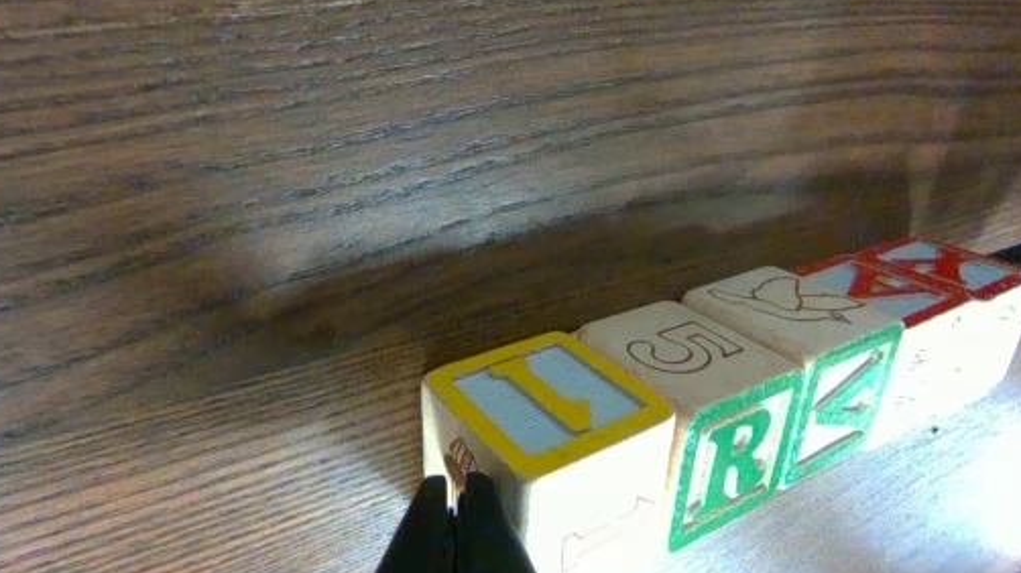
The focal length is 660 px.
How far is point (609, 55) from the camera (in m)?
0.107
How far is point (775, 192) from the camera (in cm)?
14.2
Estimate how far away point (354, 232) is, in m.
0.095
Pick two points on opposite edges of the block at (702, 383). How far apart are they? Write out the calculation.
True size ≈ 4.1 cm
Opposite edges: (667, 301), (755, 507)
Size in the image = √((755 - 667)² + (507 - 301)²) = 224 px
